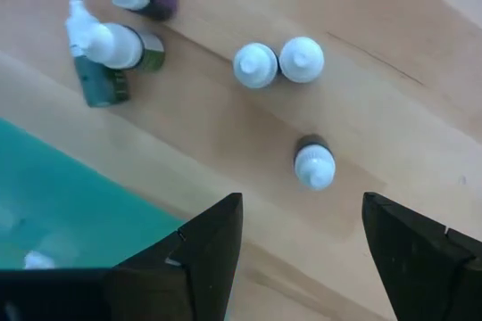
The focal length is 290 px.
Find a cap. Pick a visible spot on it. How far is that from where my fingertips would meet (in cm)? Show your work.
Where the fingertips would meet: at (309, 207), depth ~ 10.9 cm
Cap: at (302, 57), depth ~ 10.4 cm
Forward = object depth - fingertip depth = 10.4 - 10.9 = -0.5 cm
Right of the fingertips ~ -0.3 cm
Down from the fingertips ~ -5.5 cm
Total distance = sqrt(forward**2 + right**2 + down**2) = sqrt((-0.5)**2 + (-0.3)**2 + (-5.5)**2) = 5.5 cm
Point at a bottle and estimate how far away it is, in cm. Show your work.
Position in the image: (256, 66)
Opposite edges: (233, 65), (278, 65)
Size in the image = 278 - 233 = 45 px
Physical size ~ 1.7 cm
Depth = focal length * physical size / size in the image = 290 * 1.7 / 45 = 11.0 cm
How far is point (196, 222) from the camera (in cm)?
7.8
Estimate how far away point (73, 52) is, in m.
0.133
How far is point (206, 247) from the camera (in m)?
0.065
